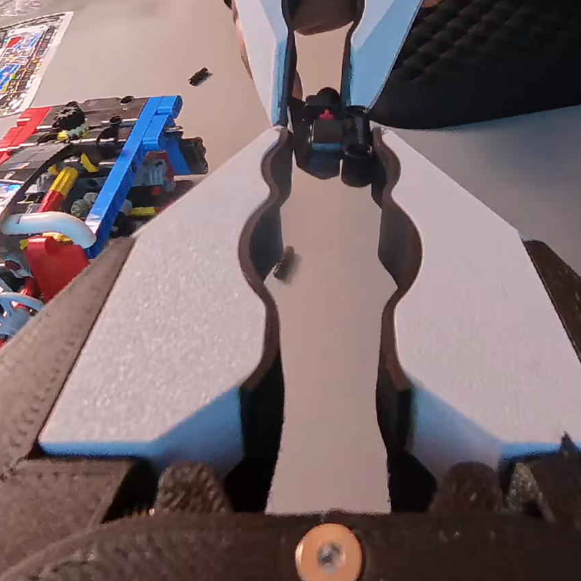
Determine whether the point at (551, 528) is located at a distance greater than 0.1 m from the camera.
Nope
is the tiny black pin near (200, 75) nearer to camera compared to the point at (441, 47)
Nope
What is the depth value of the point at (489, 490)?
0.062 m
